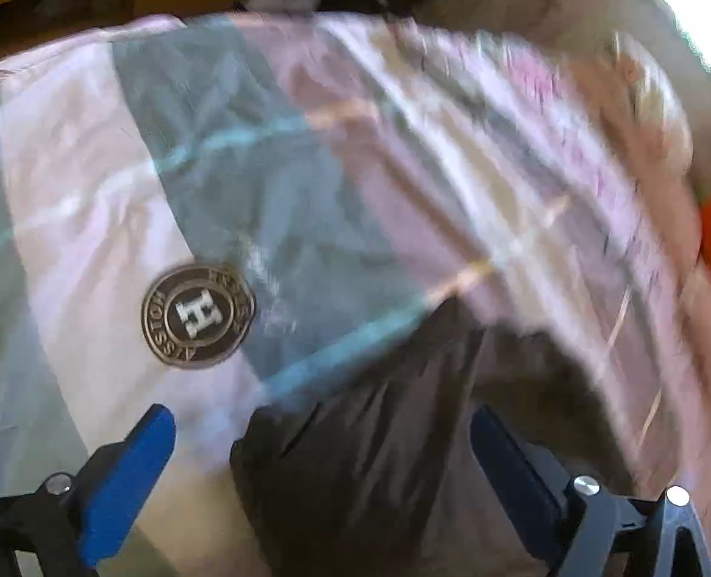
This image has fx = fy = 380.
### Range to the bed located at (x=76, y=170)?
266 millimetres from the camera.

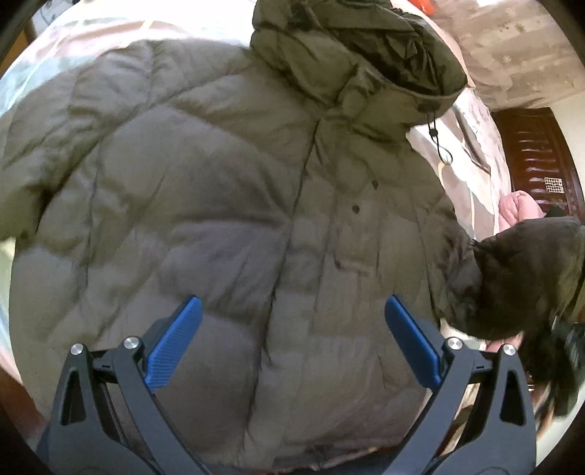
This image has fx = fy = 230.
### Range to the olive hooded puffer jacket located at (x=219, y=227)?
231 millimetres from the camera.

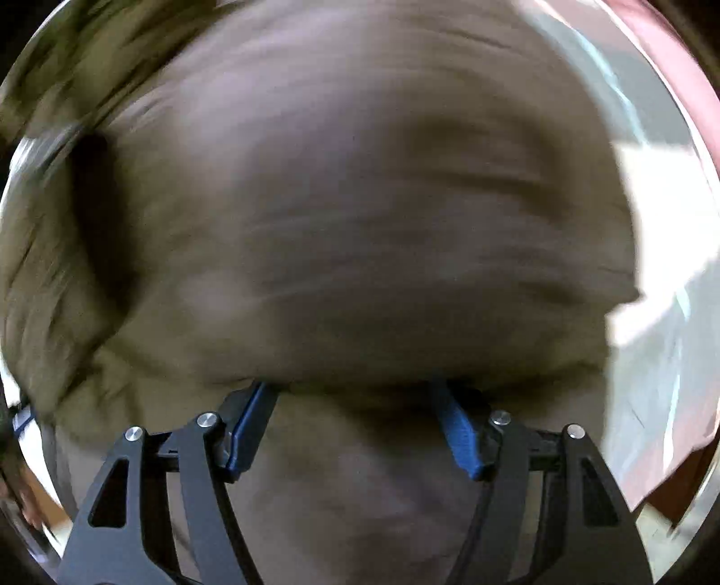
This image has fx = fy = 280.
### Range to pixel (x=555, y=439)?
56 millimetres from the camera.

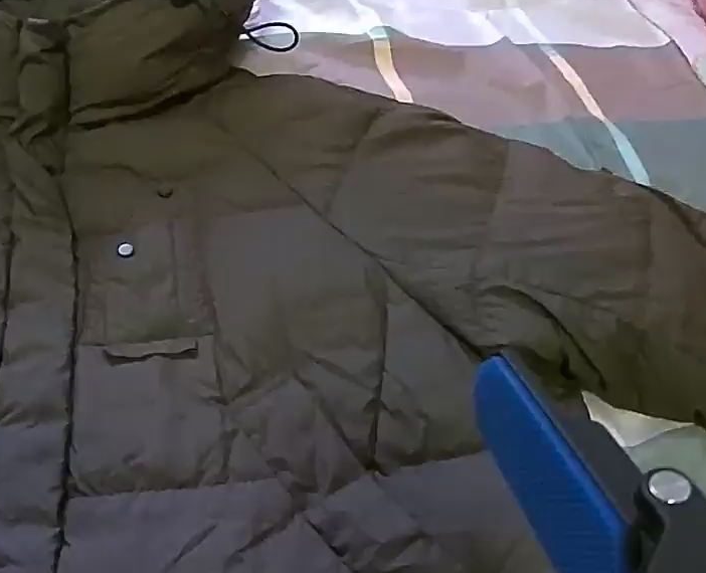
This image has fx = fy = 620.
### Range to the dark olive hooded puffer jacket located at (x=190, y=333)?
416 millimetres from the camera.

